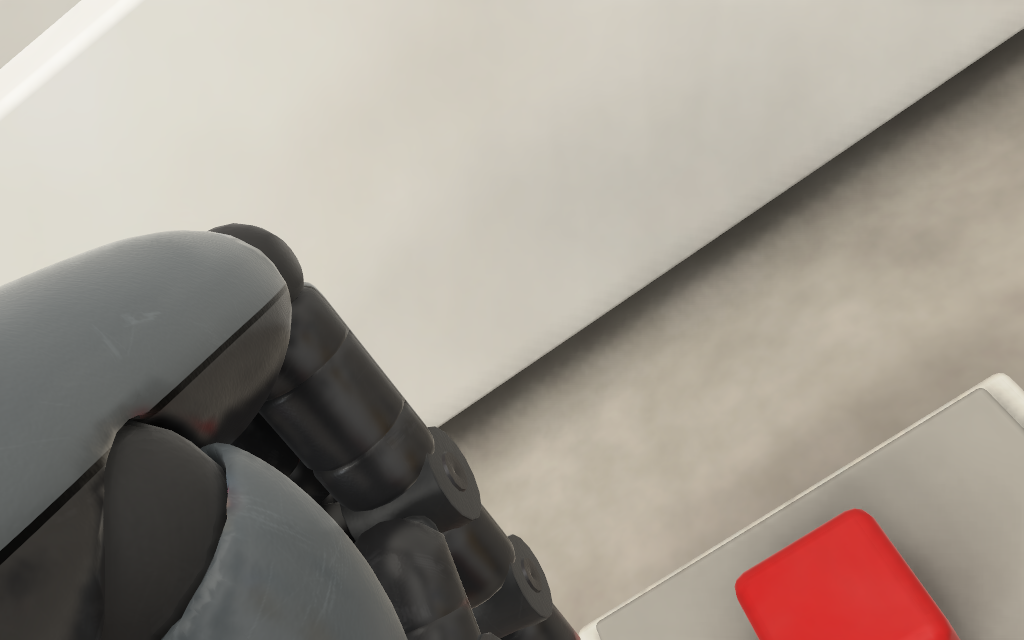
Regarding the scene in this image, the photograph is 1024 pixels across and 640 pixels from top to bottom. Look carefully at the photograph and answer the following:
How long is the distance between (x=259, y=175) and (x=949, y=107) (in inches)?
14.23

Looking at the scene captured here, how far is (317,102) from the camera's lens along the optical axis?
0.398 metres

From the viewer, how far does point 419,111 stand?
16.28 inches

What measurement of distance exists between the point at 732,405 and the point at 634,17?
0.634ft

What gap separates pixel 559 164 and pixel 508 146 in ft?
0.095

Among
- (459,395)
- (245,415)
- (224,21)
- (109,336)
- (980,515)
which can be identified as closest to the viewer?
(109,336)

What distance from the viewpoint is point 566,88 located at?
0.426m

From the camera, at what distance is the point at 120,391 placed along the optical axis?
85mm

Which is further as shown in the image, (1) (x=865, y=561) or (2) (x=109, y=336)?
(1) (x=865, y=561)

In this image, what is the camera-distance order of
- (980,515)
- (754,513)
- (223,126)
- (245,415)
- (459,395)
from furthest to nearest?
(459,395) → (754,513) → (223,126) → (980,515) → (245,415)

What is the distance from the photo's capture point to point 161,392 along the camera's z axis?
0.091m

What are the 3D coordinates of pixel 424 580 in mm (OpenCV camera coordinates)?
(-13, 37, 134)

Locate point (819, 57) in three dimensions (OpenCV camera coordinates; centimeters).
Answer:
(14.9, -12.7, 45.3)

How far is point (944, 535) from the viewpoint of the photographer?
29.5 centimetres

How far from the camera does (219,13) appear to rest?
364 mm

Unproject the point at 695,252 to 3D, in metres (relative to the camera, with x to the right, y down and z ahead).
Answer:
(0.106, -0.039, 0.542)

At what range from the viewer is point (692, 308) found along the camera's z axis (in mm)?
519

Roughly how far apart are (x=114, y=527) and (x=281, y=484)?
0.057 ft

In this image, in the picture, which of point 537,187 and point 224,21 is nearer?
point 224,21

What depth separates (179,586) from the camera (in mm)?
80

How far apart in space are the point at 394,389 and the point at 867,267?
38.2cm

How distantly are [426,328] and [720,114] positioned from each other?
184 millimetres

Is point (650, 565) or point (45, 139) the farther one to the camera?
point (650, 565)
